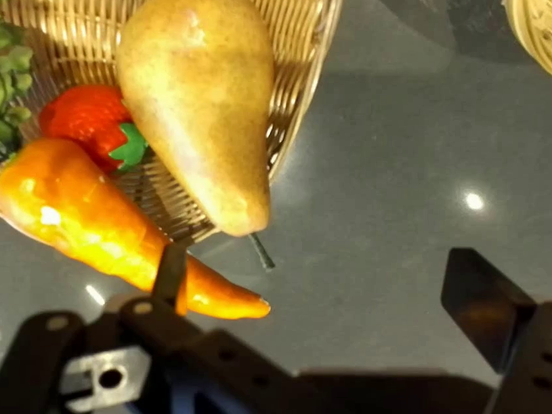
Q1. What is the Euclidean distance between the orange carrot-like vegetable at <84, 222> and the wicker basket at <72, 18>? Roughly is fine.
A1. 10 cm

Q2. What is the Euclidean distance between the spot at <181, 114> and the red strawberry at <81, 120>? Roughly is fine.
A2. 5 cm

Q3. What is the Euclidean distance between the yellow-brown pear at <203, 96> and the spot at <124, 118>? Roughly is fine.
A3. 5 cm

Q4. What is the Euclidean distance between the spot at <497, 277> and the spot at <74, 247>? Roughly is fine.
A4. 15 cm

